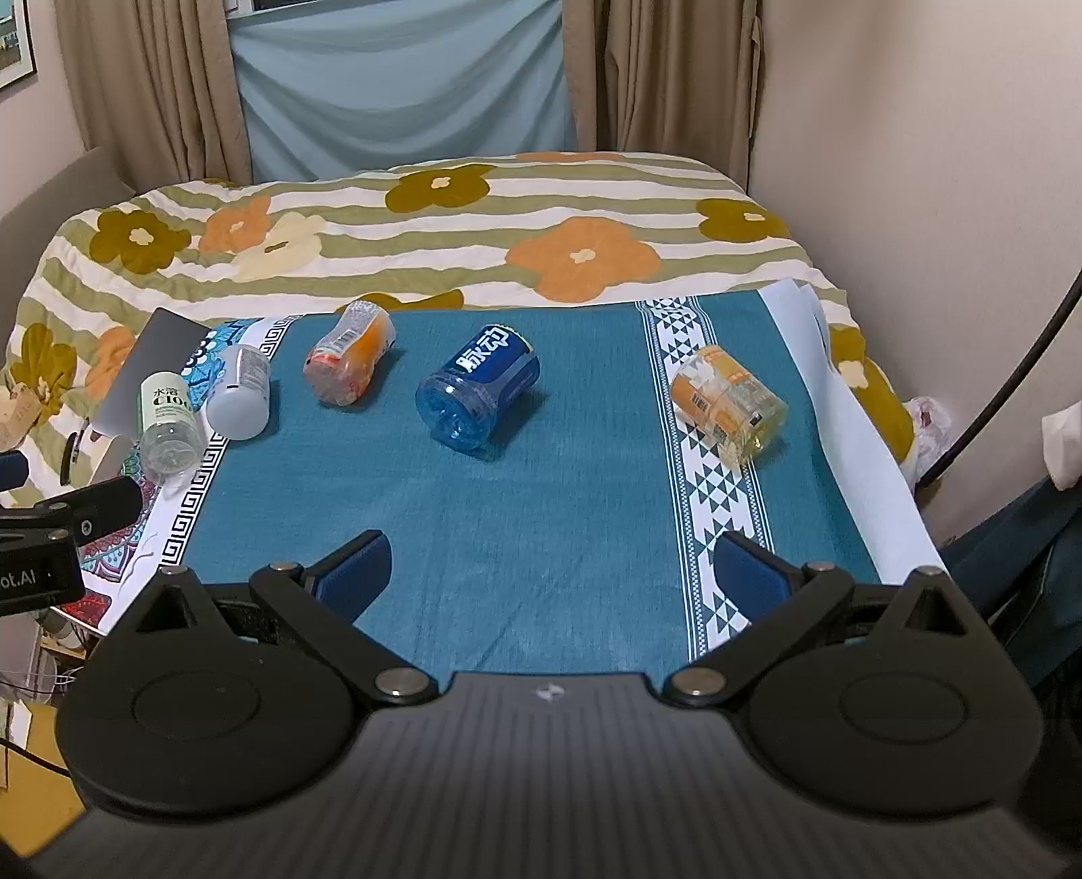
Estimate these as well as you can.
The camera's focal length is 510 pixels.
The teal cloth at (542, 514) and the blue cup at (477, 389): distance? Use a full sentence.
The 3D distance between the teal cloth and the blue cup at (477, 389) comes to 10.0 cm.
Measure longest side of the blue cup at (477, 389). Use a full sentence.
From one end to the other, the blue cup at (477, 389) is roughly 10.7 cm.
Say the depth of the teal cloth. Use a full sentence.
By my estimate, the teal cloth is 35.6 cm from the camera.
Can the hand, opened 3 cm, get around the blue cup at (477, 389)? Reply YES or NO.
NO
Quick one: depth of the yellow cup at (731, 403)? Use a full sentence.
The yellow cup at (731, 403) appears at a camera distance of 35.0 cm.
